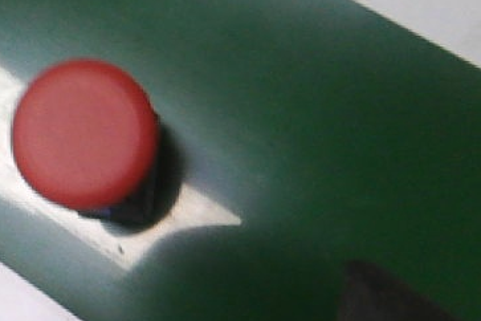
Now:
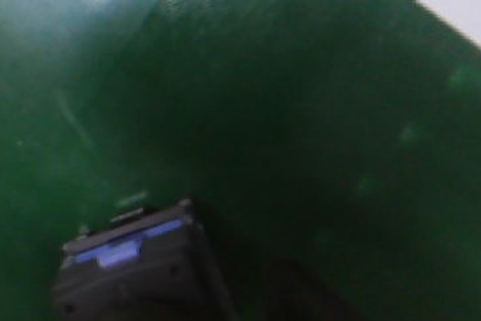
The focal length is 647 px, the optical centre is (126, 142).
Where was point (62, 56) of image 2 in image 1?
[102, 22]
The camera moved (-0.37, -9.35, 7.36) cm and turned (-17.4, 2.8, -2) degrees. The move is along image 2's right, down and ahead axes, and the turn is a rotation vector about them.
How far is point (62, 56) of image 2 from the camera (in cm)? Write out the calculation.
Same point in image 1: (102, 22)
Lens distortion: small
Without the rotation = (102, 22) rotated by (17.4, -2.8, 2) degrees = (74, -203)
Parallax in y = -203 − 56 = -259 px
Pixels from centre = -203 − 142 = -345 px
Depth = (focal length × move down − pixels from centre × move ahead) ÷ parallax = (647 × (-9.35) − (-345) × 7.36) ÷ (-259) = (-6049.45 − (-2539.2)) ÷ (-259) = -3510.25 ÷ (-259) = 13.6 cm
